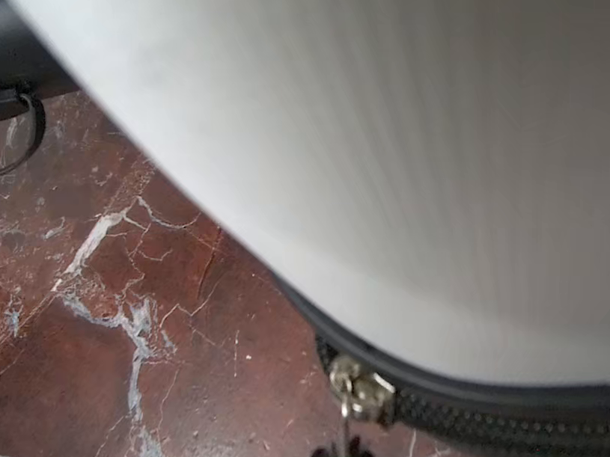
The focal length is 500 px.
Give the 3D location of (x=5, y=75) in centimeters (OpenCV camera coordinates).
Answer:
(-10.8, -5.3, 18.6)

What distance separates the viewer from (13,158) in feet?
1.10

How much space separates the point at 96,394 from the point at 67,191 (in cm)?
11.7

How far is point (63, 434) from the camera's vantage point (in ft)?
0.81

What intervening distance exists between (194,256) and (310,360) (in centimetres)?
7.9

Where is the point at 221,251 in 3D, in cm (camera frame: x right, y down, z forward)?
(-4.0, 0.9, 24.9)

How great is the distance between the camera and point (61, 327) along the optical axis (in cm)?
27.0

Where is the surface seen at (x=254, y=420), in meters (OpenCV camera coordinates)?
(-0.019, 0.071, 0.214)

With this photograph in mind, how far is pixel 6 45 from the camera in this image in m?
0.18

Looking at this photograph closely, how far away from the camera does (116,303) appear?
0.861ft

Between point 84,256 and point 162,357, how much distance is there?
0.08 meters

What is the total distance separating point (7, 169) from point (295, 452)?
0.740 ft

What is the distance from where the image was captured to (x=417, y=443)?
187 millimetres

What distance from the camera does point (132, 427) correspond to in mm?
235

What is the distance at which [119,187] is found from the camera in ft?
0.95

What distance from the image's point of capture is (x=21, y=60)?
0.18 meters
